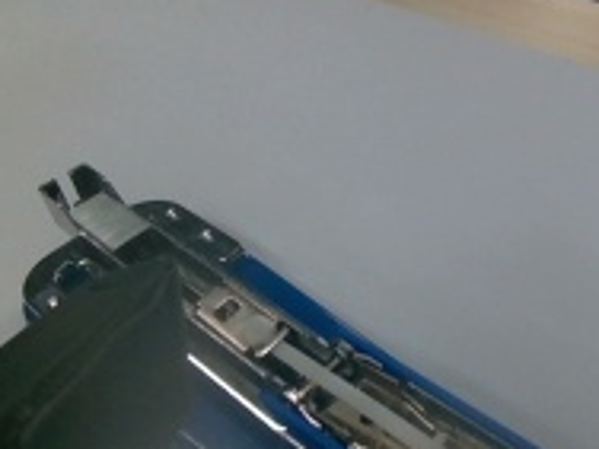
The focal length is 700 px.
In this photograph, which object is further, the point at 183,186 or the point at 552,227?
the point at 183,186

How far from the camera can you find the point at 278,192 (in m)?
0.256

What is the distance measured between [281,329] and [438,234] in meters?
0.080

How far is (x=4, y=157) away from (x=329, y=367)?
0.198 metres

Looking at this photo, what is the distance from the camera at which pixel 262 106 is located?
30.1 cm

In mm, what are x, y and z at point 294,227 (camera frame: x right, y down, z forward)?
(-1, 1, 241)

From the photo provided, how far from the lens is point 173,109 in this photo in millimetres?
310

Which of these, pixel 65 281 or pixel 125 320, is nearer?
pixel 125 320

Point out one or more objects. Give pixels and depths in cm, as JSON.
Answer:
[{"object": "stapler", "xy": [399, 418], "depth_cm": 14.1}]

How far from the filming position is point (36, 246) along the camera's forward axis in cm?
25.5

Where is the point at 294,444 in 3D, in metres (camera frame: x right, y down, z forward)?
(-0.001, 0.049, 0.157)

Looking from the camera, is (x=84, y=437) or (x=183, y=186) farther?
(x=183, y=186)

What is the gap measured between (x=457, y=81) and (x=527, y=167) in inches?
2.57

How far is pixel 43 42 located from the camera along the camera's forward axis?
0.376 meters

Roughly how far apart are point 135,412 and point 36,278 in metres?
0.150

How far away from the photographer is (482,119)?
0.270 m

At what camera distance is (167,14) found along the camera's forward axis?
0.380 metres

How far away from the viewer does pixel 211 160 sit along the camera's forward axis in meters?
0.278
